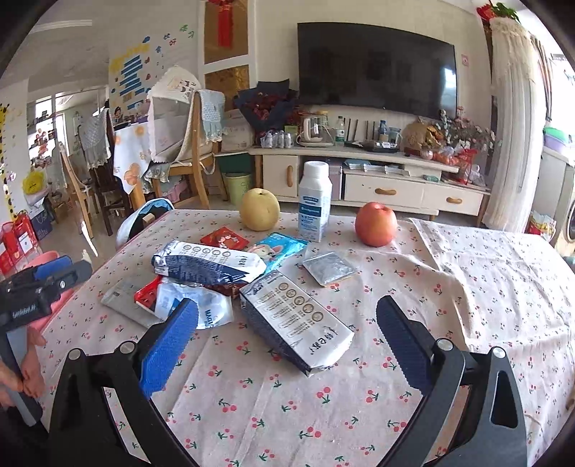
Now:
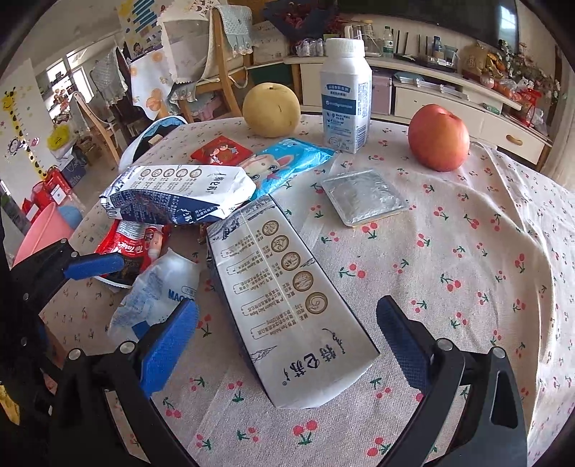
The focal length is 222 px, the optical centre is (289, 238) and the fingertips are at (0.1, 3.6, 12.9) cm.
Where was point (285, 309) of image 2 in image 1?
[302, 322]
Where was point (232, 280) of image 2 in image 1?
[268, 313]
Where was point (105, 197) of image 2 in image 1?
[160, 256]
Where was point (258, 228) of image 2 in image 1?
[275, 287]
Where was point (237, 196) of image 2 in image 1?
[257, 270]
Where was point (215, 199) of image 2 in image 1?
[246, 269]
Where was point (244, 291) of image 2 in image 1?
[276, 317]
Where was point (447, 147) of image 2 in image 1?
[381, 231]
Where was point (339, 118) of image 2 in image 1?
[310, 219]
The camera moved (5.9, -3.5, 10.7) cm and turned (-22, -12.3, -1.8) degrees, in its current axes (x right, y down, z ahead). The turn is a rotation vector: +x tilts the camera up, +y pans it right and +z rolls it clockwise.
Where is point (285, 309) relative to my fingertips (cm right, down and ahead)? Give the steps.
In image 1: (302, 322)
Lens distortion: small
Without the rotation = (302, 322) rotated by (22, 12.3, 1.8) degrees = (348, 235)
Parallax in y = 235 - 309 = -74 px
Pixels from centre = 235 - 238 = -3 px
Depth = (focal length * move down - pixels from centre * move ahead) / parallax = (222 * (-3.5) - (-3) * 10.7) / (-74) = (-777 - (-32.1)) / (-74) = -744.9 / (-74) = 10.1 cm
Right of the camera ≈ -0.2 cm
Down from the camera ≈ 3.4 cm
Offset = (right, down, depth) - fingertips = (-0.2, 3.4, 10.1) - (0.1, 3.6, 12.9) = (-0.3, -0.2, -2.8) cm
Would closing now pinch that exact spot? maybe
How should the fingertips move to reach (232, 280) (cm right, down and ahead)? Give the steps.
In image 1: (268, 313)
Lens distortion: small
Without the rotation = (268, 313) rotated by (22, 12.3, 1.8) degrees = (315, 225)
Parallax in x = 315 - 232 = 83 px
Pixels from centre = 315 - 289 = 26 px
Depth = (focal length * move right - pixels from centre * move ahead) / parallax = (222 * 5.9 - 26 * 10.7) / 83 = (1309.8 - 278.2) / 83 = 1031.6 / 83 = 12.4 cm
Right of the camera ≈ -3.3 cm
Down from the camera ≈ 2.5 cm
Offset = (right, down, depth) - fingertips = (-3.3, 2.5, 12.4) - (0.1, 3.6, 12.9) = (-3.4, -1.1, -0.5) cm
Would closing now pinch that exact spot? maybe
